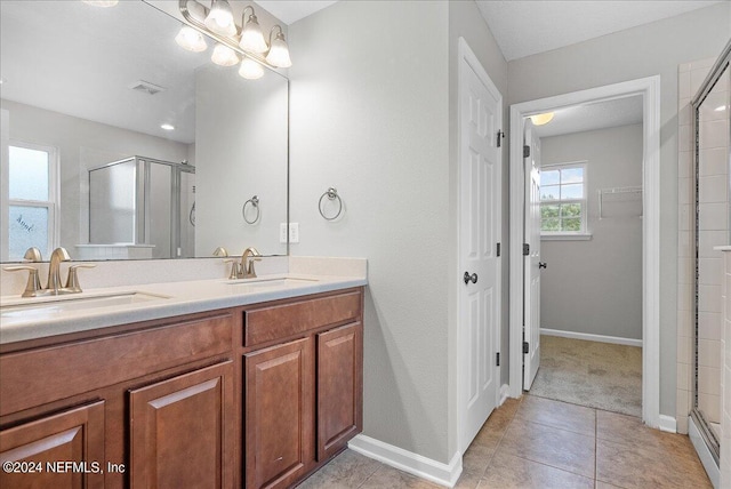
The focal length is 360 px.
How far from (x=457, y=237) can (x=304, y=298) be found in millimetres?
771

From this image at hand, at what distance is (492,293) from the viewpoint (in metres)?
2.31

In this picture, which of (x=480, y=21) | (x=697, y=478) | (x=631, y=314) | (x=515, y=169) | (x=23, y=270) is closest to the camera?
(x=23, y=270)

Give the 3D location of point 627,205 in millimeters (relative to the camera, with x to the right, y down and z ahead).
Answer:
(2862, -430, 3908)

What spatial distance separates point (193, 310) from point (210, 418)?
364 mm

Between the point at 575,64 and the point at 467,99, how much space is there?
1174 mm

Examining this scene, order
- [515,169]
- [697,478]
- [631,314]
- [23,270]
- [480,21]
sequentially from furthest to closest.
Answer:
[631,314], [515,169], [480,21], [697,478], [23,270]

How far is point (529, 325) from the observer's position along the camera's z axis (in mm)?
2686

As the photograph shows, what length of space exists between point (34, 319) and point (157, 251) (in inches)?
32.5

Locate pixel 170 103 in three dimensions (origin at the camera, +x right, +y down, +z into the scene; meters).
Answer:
(-0.92, -0.67, 1.70)

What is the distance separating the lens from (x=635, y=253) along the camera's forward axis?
385 centimetres

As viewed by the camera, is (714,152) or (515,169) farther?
(515,169)

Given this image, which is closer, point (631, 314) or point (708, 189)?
point (708, 189)

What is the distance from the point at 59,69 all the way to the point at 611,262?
4770 mm

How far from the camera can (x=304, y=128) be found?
6.91 ft

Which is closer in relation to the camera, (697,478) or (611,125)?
(697,478)

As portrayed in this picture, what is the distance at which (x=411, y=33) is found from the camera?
1724 mm

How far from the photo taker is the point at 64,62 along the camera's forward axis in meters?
1.35

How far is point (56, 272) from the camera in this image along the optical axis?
1258 millimetres

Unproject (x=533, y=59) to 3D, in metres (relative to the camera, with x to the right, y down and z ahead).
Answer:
(1.21, -1.33, 2.58)

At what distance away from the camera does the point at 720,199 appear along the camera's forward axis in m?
1.89

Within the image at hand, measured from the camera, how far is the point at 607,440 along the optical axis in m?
2.01

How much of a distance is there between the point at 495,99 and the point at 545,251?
8.77ft
